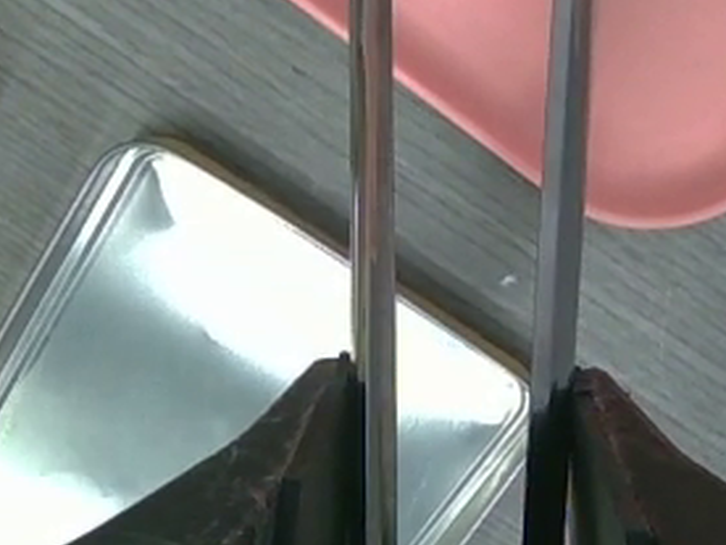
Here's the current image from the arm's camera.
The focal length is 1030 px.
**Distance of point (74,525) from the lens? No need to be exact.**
Approximately 28 cm

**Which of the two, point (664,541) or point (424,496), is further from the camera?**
Point (424,496)

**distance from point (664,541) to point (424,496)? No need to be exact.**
Approximately 18 cm

